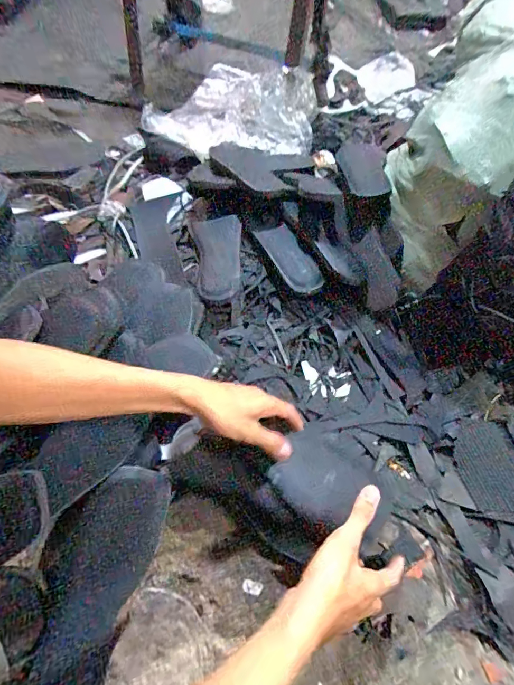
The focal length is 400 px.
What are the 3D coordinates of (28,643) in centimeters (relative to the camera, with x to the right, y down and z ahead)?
(-24.0, 31.8, 45.2)

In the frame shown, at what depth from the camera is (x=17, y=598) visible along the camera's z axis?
0.46 meters

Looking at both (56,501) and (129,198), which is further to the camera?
(129,198)

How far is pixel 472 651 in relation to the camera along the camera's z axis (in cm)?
42.8

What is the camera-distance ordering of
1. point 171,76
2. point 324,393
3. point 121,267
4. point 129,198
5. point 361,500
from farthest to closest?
1. point 171,76
2. point 129,198
3. point 121,267
4. point 324,393
5. point 361,500

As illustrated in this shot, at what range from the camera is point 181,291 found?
63.9cm

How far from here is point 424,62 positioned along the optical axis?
1.20 m

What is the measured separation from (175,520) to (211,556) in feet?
0.20

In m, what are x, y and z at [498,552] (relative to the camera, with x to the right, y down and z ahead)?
(0.283, 0.245, 0.452)

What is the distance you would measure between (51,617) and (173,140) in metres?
0.87

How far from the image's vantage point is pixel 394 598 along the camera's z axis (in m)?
0.46

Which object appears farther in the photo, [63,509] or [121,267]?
[121,267]

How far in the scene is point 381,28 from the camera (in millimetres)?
1195

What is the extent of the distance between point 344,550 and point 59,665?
0.33 m

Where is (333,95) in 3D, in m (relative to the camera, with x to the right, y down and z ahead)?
(0.210, -0.677, 1.059)

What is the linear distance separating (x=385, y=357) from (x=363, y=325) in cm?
5.8

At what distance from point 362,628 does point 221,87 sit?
1181mm

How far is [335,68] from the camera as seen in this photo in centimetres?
108.1

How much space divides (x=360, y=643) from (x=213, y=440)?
0.28 metres

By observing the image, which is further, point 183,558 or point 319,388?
point 319,388

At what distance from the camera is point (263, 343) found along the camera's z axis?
25.01 inches

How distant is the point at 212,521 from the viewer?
496 mm

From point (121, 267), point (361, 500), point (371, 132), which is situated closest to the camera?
point (361, 500)
